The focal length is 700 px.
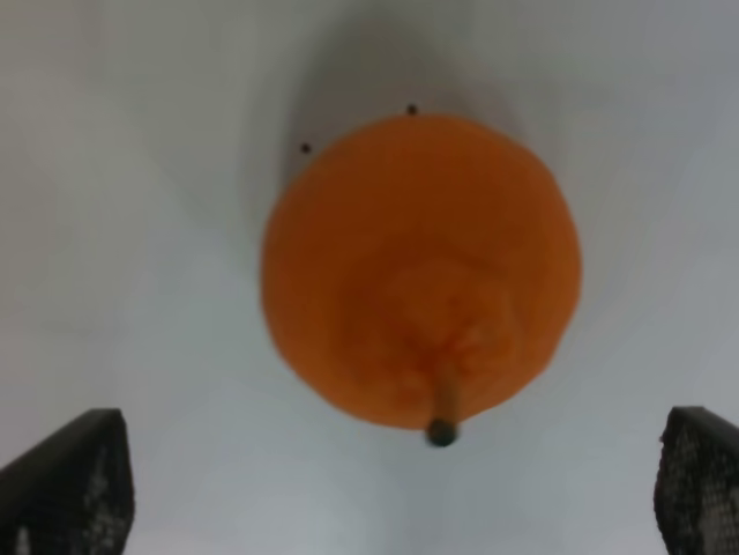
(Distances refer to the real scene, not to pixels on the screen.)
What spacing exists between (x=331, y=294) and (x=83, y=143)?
0.315 ft

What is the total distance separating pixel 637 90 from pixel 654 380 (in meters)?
0.093

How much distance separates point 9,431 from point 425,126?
17.0 centimetres

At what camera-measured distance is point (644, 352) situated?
0.228 m

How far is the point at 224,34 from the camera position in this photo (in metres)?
0.197

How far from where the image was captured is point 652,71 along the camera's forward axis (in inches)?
7.94

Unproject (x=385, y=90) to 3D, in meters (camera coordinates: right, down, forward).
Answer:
(0.004, -0.053, 0.201)

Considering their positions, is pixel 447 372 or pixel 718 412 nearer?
pixel 447 372

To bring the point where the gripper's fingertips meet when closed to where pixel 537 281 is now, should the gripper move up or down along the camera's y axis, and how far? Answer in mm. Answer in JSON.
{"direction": "up", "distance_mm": 29}

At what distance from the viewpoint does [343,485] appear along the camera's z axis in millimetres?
242

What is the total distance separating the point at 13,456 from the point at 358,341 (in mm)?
78

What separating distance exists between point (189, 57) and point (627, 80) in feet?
0.406

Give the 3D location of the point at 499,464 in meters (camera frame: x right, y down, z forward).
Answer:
(0.043, 0.063, 0.240)

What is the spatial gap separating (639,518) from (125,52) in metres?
0.224

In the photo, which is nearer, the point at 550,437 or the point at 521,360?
the point at 521,360

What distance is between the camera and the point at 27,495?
9.2 centimetres

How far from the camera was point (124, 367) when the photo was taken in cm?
22.7

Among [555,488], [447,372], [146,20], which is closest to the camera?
[447,372]

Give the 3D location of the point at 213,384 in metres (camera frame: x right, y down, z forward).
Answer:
(-0.052, 0.034, 0.230)

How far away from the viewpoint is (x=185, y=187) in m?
0.209

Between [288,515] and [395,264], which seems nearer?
[395,264]

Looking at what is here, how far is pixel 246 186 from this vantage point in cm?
20.9

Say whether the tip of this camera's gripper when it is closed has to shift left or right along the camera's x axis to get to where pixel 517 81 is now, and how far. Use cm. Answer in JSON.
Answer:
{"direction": "right", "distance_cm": 3.9}

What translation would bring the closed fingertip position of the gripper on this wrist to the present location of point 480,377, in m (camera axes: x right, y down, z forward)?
(0.022, -0.008, 0.038)

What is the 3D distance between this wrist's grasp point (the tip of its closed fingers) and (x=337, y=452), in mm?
122

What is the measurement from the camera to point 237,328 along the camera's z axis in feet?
0.734

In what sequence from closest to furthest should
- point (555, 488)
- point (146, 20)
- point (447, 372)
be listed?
point (447, 372), point (146, 20), point (555, 488)
